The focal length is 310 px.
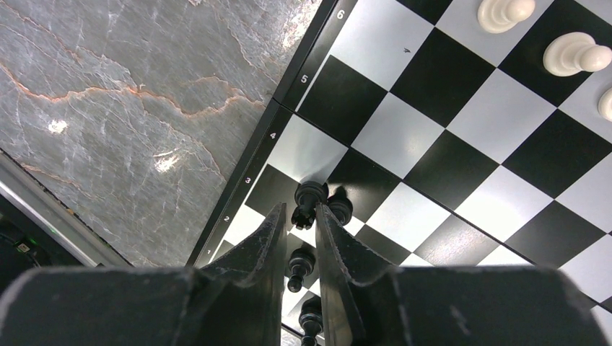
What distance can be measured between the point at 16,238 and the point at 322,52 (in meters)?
0.275

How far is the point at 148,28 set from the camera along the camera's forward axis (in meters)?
0.169

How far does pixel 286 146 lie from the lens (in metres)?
0.164

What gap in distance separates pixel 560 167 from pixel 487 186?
0.101 feet

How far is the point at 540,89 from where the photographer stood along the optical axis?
0.426 feet

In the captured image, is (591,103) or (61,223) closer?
(591,103)

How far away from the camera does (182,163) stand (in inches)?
7.89

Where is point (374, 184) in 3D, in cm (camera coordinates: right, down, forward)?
(3.7, 0.6, 16.2)

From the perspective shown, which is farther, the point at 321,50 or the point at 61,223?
the point at 61,223

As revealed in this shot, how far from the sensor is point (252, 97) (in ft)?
0.570

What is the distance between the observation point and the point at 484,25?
123 mm

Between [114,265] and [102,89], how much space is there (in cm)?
15.1

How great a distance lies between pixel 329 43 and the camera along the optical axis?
13.9 cm

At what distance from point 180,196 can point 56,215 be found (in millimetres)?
118

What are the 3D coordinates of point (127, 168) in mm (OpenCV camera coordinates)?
(-121, -4, 211)

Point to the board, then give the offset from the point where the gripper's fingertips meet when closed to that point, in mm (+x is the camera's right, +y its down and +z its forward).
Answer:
(462, 144), offset (76, -31, -4)

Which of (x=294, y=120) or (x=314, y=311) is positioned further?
(x=314, y=311)

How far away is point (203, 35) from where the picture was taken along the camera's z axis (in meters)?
0.165
